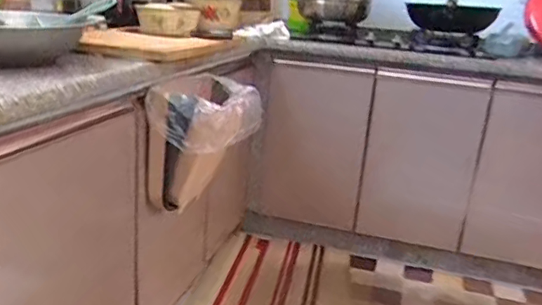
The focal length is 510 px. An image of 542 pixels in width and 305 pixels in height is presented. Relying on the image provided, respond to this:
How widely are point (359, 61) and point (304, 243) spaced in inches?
32.59

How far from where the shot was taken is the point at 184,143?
1106mm

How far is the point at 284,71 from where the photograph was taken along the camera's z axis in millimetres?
2153

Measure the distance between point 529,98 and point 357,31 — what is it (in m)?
1.063

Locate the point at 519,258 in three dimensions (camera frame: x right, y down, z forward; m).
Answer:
(0.958, 0.411, 1.987)

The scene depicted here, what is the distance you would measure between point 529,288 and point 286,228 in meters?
0.994

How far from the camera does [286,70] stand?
214.7cm

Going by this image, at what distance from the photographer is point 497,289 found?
6.571 ft

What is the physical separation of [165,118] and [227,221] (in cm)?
85.5

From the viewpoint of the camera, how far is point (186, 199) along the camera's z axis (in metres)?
1.230

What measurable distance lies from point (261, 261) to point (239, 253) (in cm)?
9.8

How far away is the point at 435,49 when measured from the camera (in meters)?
2.012

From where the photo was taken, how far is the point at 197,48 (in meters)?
1.525

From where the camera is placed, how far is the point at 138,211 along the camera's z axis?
48.48 inches

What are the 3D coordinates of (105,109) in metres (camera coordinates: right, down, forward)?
(-0.355, -0.091, 1.105)

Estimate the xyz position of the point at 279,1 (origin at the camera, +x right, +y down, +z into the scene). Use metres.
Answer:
(0.044, -0.827, 2.812)

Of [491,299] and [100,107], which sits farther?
[491,299]

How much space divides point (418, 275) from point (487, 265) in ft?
0.954

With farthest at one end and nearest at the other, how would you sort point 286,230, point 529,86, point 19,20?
point 286,230, point 529,86, point 19,20

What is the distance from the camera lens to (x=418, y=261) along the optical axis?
212.9 centimetres

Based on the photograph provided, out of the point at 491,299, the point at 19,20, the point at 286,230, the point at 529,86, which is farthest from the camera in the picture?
the point at 286,230

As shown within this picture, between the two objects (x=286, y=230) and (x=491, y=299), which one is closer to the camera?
(x=491, y=299)

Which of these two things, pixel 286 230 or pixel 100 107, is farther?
pixel 286 230
